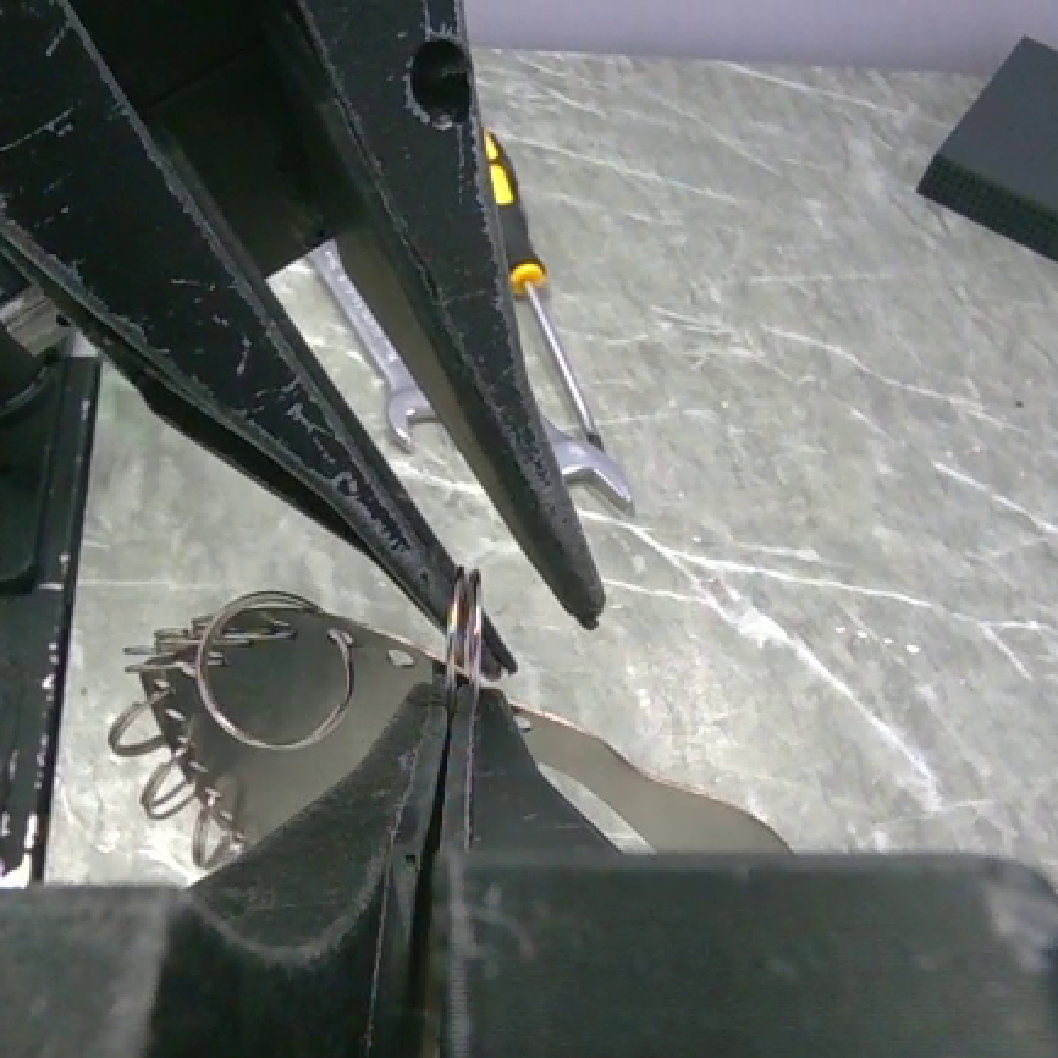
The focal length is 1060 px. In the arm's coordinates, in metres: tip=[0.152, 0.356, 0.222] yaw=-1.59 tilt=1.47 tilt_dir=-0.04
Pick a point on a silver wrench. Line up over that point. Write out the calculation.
Silver wrench: pixel (592, 470)
Where the gripper would land: (402, 1028)
Offset right in the picture ≈ 0.067 m
Offset up in the picture ≈ 0.219 m
Picture right, in the arm's axes = (cos(yaw), sin(yaw)) = (cos(-1.59), sin(-1.59)) = (-0.019, -1.000)
Picture up, in the arm's axes = (-sin(yaw), cos(yaw)) = (1.000, -0.019)
Move = offset right × picture right + offset up × picture up = 0.067 × (-0.019, -1.000) + 0.219 × (1.000, -0.019) = (0.218, -0.071) m
New position = tip + move = (0.152, 0.356) + (0.218, -0.071) = (0.370, 0.285) m
Length of the move = √(0.218² + (-0.071)²) = 0.229 m
Lined up to begin with (within 0.02 m)? 0.229 ≥ 0.02, so no
